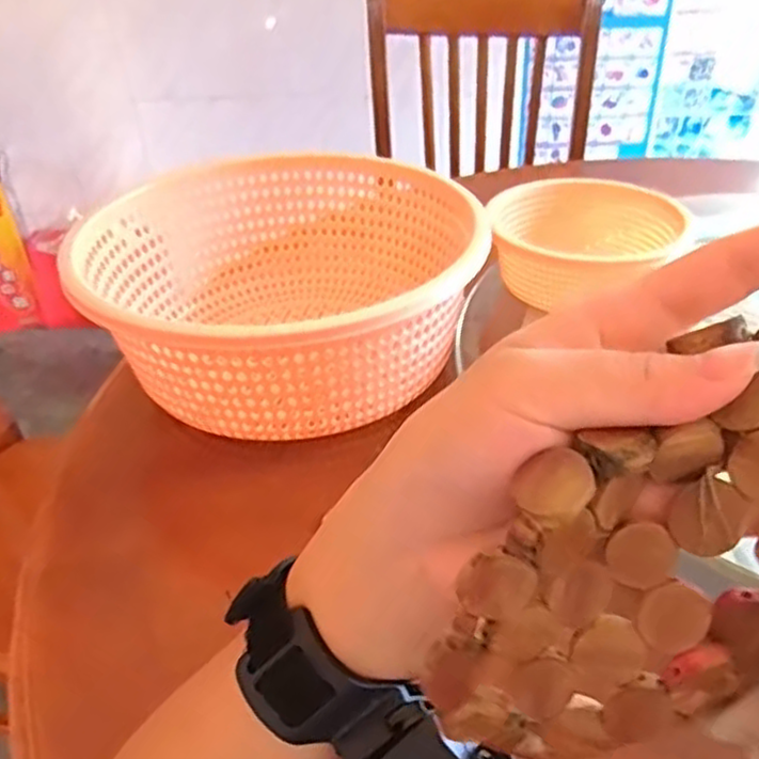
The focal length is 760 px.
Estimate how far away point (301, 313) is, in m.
0.570
